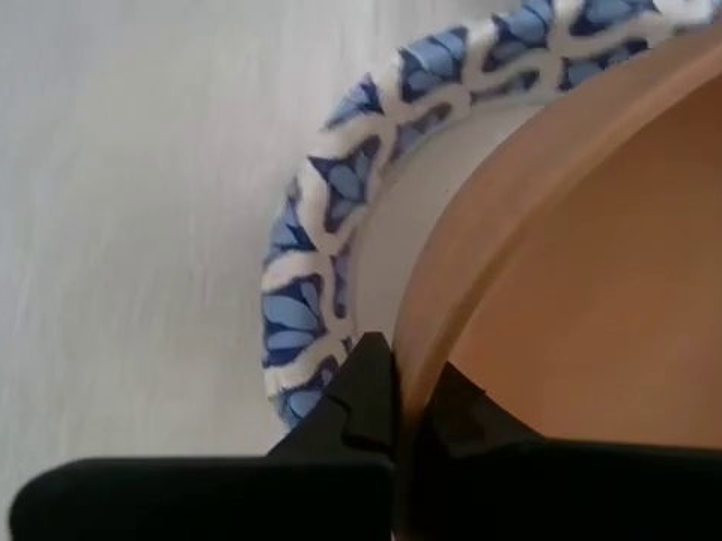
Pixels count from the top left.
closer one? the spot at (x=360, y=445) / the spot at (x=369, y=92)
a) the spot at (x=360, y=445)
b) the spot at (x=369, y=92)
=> a
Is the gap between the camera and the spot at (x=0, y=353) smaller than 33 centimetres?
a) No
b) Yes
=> b
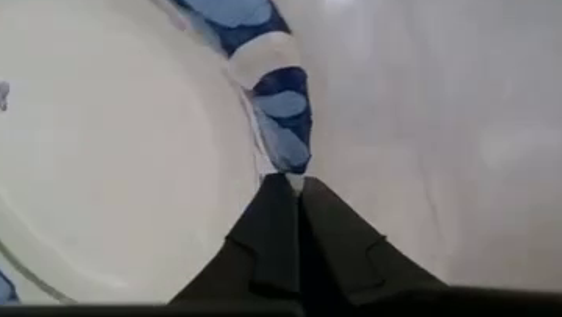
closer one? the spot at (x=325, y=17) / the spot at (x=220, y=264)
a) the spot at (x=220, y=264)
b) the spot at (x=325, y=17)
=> a
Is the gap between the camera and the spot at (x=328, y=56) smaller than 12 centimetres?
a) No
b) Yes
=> a
